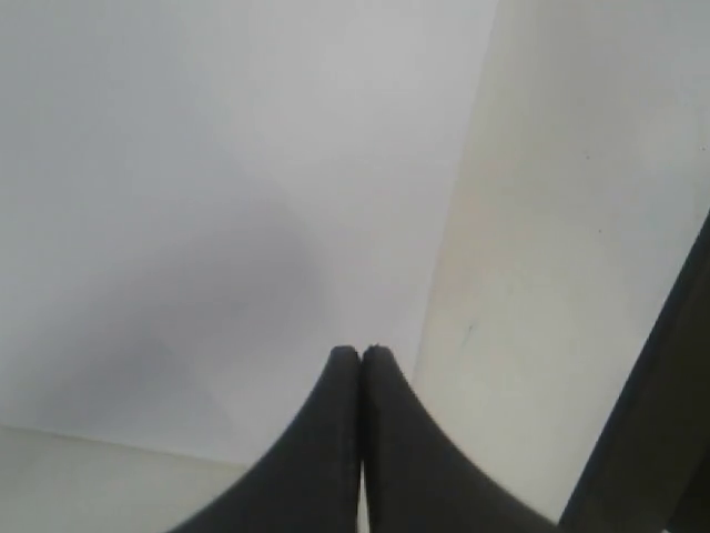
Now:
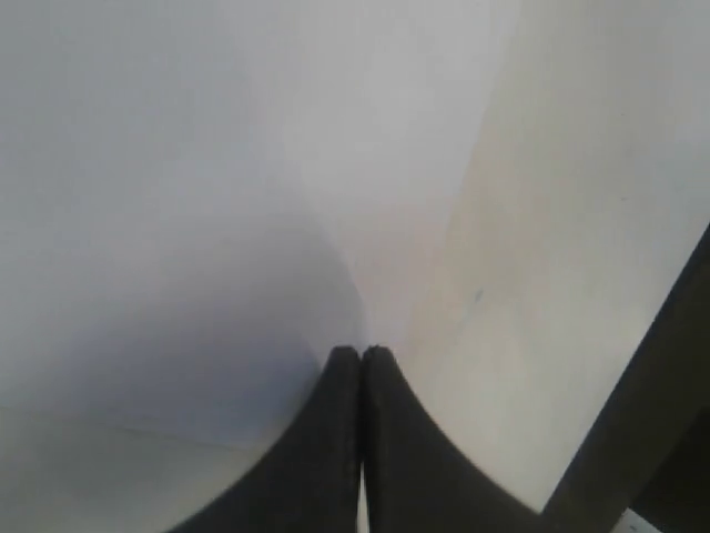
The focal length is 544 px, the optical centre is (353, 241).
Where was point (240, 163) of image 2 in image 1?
[258, 239]
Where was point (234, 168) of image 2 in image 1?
[254, 243]
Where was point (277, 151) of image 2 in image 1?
[287, 226]
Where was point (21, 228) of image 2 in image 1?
[100, 305]
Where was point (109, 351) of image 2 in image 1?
[166, 396]
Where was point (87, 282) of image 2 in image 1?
[148, 343]
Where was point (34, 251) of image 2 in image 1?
[110, 322]
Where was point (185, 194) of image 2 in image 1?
[218, 268]
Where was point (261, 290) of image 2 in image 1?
[281, 339]
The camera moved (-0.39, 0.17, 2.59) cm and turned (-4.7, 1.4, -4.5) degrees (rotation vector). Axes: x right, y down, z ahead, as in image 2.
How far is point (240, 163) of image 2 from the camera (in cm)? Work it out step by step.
Match in image 1: (258, 239)
Lens distortion: small
With the camera's turn undone = (258, 239) rotated by (4.7, -1.4, 4.5) degrees = (246, 186)
Shift in y = 186 - 163 = 23 px
Pixels from centre = 186 - 241 = -55 px
Depth = (focal length × move down - pixels from centre × move ahead) / shift = (544 × 0.17 - (-55) × 2.59) / 23 = (92.48 - (-142.45)) / 23 = 234.93 / 23 = 10.2 cm
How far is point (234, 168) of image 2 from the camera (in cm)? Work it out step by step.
Match in image 1: (254, 243)
Lens distortion: small
With the camera's turn undone = (254, 243) rotated by (4.7, -1.4, 4.5) degrees = (242, 190)
Shift in y = 190 - 168 = 22 px
Pixels from centre = 190 - 241 = -51 px
Depth = (focal length × move down - pixels from centre × move ahead) / shift = (544 × 0.17 - (-51) × 2.59) / 22 = (92.48 - (-132.09)) / 22 = 224.57 / 22 = 10.2 cm
